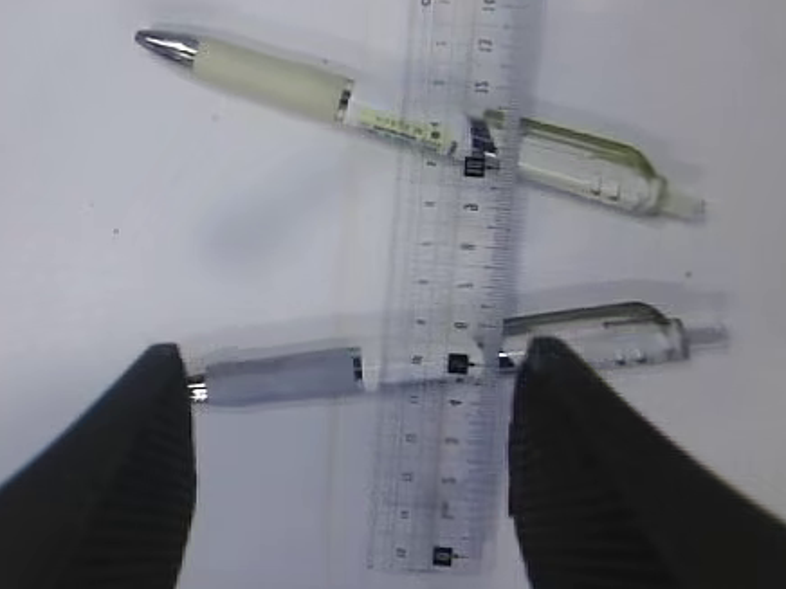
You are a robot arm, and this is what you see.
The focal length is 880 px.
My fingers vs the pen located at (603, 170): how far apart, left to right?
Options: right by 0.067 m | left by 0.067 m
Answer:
right by 0.067 m
